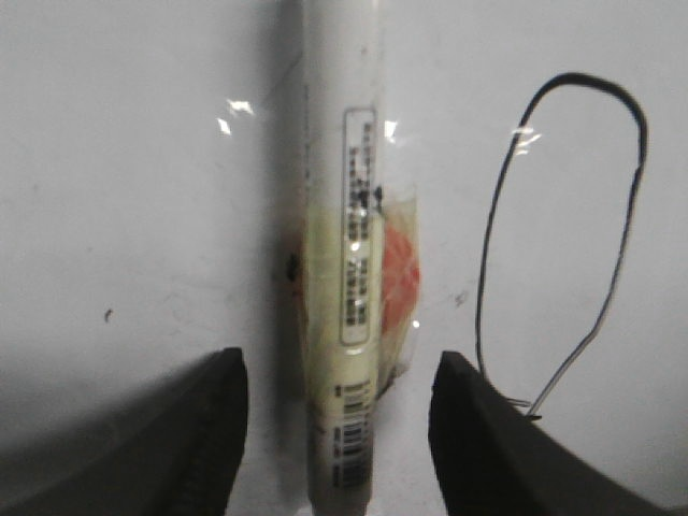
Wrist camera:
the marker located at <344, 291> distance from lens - 98 mm
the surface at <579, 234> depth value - 135 mm
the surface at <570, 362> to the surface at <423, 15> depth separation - 40 mm
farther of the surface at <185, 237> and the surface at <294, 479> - the surface at <294, 479>
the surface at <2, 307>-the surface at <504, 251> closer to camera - the surface at <2, 307>
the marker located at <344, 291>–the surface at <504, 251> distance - 51 mm
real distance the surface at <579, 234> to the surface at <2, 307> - 130 mm
